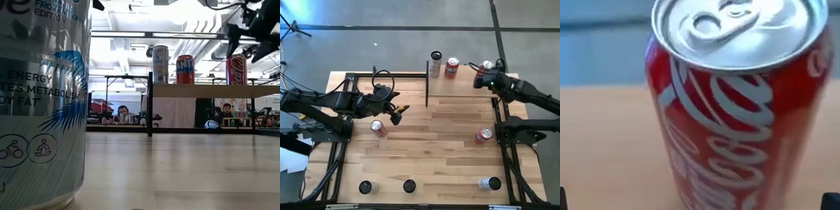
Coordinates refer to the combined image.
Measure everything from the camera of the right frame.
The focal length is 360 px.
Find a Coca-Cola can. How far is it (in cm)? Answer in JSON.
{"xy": [743, 89], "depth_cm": 11.0}
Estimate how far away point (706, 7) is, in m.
0.120
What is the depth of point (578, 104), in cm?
26.4
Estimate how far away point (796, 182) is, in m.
0.211
